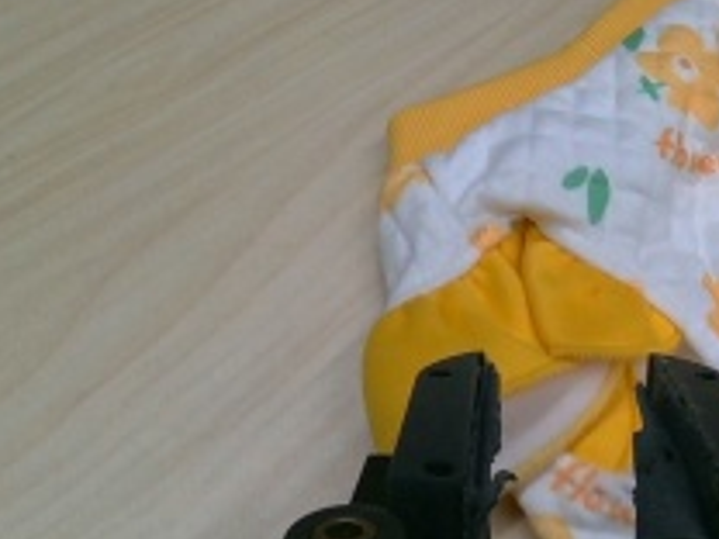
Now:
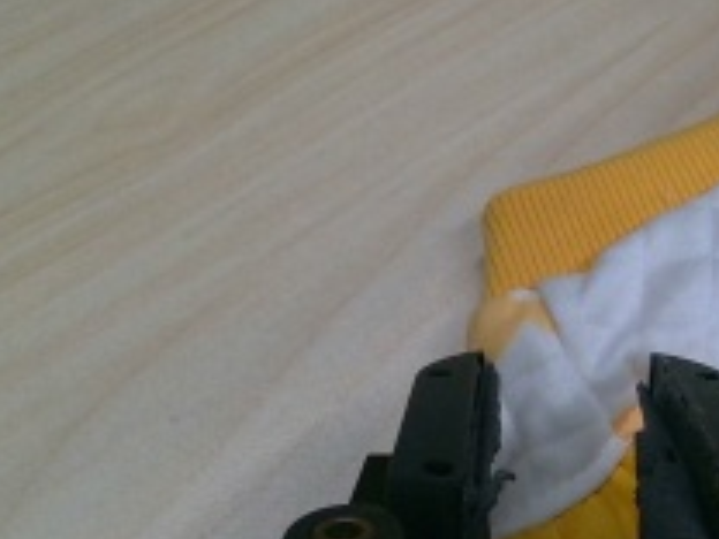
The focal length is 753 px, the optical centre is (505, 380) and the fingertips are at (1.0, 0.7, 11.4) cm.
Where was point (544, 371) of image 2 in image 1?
[424, 210]
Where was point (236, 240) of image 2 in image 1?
[216, 156]
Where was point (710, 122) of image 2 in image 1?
[537, 62]
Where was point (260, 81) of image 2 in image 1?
[227, 54]
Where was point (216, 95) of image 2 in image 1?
[195, 64]
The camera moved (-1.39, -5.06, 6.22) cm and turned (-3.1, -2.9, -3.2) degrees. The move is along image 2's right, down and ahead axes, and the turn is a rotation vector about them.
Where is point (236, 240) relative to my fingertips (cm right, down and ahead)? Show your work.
In image 1: (216, 156)
Lens distortion: small
With the camera's turn undone = (216, 156) rotated by (3.1, 2.9, 3.2) degrees = (268, 100)
Shift in y = 100 - 240 = -140 px
Pixels from centre = 100 - 380 = -280 px
Depth = (focal length * move down - pixels from centre * move ahead) / shift = (753 * (-5.06) - (-280) * 6.22) / (-140) = (-3810.18 - (-1741.6)) / (-140) = -2068.58 / (-140) = 14.8 cm
Right of the camera = (x - centre x) * depth / focal length = (236 - 505) * 14.8 / 753 = -5.3 cm
Down from the camera = (y - centre y) * depth / focal length = (240 - 380) * 14.8 / 753 = -2.8 cm
From the fingertips = (right, down, depth) - fingertips = (-5.3, -2.8, 14.8) - (1.0, 0.7, 11.4) = (-6.3, -3.5, 3.4) cm
Is that point where the fingertips would close? no
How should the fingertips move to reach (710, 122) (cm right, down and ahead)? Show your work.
In image 1: (537, 62)
Lens distortion: small
With the camera's turn undone = (537, 62) rotated by (3.1, 2.9, 3.2) degrees = (596, 15)
Shift in x = 596 - 710 = -114 px
Pixels from centre = 596 - 505 = 91 px
Depth = (focal length * move right - pixels from centre * move ahead) / shift = (753 * (-1.39) - 91 * 6.22) / (-114) = (-1046.67 - 566.02) / (-114) = -1612.69 / (-114) = 14.1 cm
Right of the camera = (x - centre x) * depth / focal length = (710 - 505) * 14.1 / 753 = 3.8 cm
Down from the camera = (y - centre y) * depth / focal length = (122 - 380) * 14.1 / 753 = -4.8 cm
From the fingertips = (right, down, depth) - fingertips = (3.8, -4.8, 14.1) - (1.0, 0.7, 11.4) = (2.8, -5.5, 2.7) cm
Is that point where the fingertips would close? no
